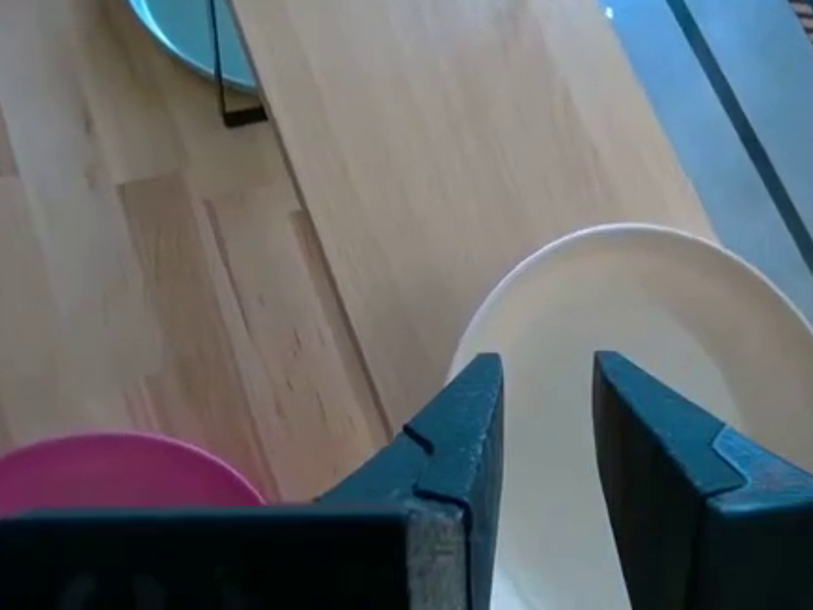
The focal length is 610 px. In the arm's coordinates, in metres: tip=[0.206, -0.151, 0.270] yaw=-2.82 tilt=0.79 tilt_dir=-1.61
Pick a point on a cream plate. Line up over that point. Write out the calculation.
Cream plate: pixel (688, 368)
Where the gripper would land: (352, 471)
Gap right in the picture ≈ 0.128 m
Gap up in the picture ≈ 0.040 m
Picture right, in the arm's axes = (cos(yaw), sin(yaw)) = (cos(-2.82), sin(-2.82)) = (-0.949, -0.316)
Picture up, in the arm's axes = (-sin(yaw), cos(yaw)) = (0.316, -0.949)
Move = gap right · picture right + gap up · picture up = 0.128 · (-0.949, -0.316) + 0.040 · (0.316, -0.949) = (-0.109, -0.078) m
New position = tip + move = (0.206, -0.151) + (-0.109, -0.078) = (0.097, -0.229) m
Distance to move = √((-0.109)² + (-0.078)²) = 0.134 m
Lined up before the move (within 0.02 m)? 0.134 ≥ 0.02, so no
